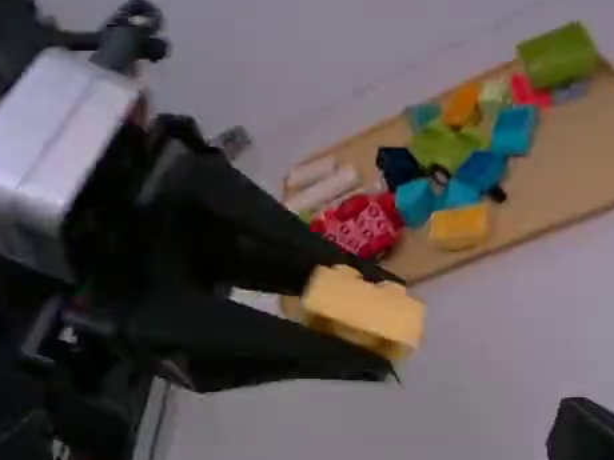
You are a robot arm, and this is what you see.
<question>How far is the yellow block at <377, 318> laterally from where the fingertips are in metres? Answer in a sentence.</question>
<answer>The arm's lateral step to align the jaws with the yellow block at <377, 318> is 0.021 meters to the right.</answer>
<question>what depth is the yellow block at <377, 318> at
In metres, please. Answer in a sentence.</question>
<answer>The distance between the lens and the yellow block at <377, 318> is 0.147 meters.</answer>
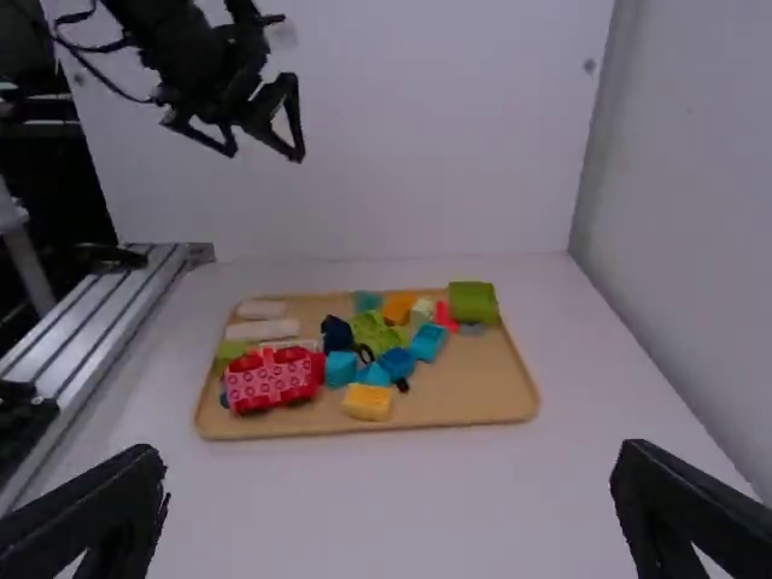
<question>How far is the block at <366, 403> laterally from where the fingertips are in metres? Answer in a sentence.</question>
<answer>The arm's lateral step to align the jaws with the block at <366, 403> is 0.025 meters to the left.</answer>
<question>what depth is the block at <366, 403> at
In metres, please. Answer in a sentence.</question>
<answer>The distance between the lens and the block at <366, 403> is 0.500 meters.</answer>
